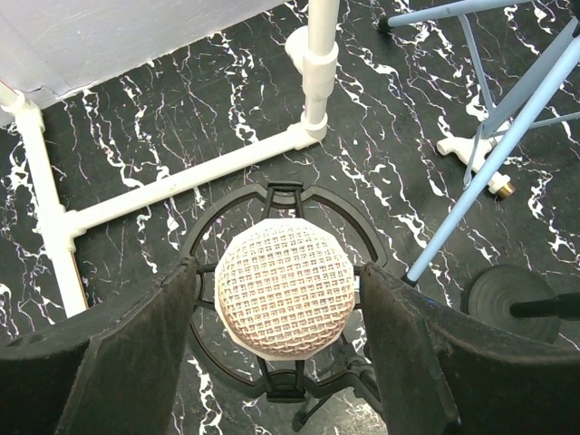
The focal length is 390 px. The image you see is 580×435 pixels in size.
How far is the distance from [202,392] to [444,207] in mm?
378

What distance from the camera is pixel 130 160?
545mm

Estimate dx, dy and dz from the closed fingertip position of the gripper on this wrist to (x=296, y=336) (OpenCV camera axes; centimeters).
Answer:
(0.8, 1.7, -3.1)

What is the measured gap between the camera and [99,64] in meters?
0.56

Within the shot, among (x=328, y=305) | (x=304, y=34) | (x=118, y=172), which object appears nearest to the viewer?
(x=328, y=305)

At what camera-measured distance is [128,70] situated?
23.05 inches

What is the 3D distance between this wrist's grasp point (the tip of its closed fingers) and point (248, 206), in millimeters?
375

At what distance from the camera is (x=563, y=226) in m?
0.49

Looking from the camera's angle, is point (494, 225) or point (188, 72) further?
point (188, 72)

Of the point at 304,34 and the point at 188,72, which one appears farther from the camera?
the point at 188,72

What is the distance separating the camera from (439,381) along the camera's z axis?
0.07 meters

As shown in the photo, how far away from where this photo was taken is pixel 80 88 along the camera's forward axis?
0.58m

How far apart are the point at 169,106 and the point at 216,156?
0.11 meters

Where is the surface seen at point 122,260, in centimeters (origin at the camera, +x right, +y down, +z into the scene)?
(-21.9, 5.6, 50.7)

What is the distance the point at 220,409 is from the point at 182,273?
1.277ft

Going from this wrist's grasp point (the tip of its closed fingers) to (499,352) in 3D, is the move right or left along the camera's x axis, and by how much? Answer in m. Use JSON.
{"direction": "right", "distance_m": 0.041}

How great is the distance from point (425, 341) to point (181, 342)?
80 millimetres

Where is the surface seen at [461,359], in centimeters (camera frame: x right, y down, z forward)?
(2.9, 2.4, 6.7)

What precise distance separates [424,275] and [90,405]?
466 millimetres

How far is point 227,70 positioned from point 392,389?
1.813 feet

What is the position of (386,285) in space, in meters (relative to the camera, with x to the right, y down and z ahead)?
(0.028, 0.020, 0.116)

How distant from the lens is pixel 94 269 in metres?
0.51

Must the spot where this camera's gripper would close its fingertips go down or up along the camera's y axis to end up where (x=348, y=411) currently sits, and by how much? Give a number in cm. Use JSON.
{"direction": "down", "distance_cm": 20.5}

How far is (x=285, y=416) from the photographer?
1.478 feet

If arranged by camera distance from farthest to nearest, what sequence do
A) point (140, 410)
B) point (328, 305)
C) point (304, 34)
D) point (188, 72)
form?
point (188, 72) → point (304, 34) → point (328, 305) → point (140, 410)

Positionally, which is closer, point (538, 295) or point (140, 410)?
point (140, 410)

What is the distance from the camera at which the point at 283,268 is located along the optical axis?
121mm
